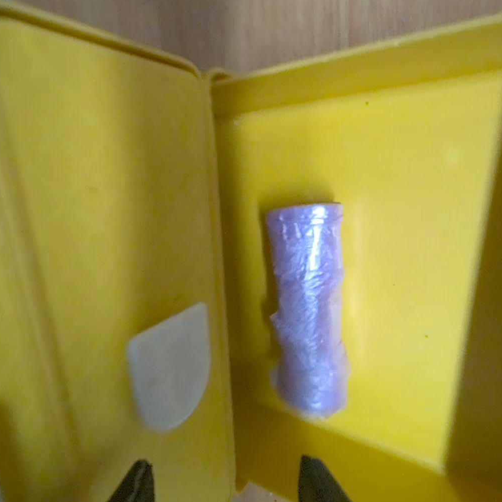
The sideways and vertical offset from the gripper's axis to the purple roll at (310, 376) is 4.4 centimetres right and 2.5 centimetres down.
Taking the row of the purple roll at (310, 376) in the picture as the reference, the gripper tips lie below it.
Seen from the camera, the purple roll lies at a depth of 16.7 centimetres.
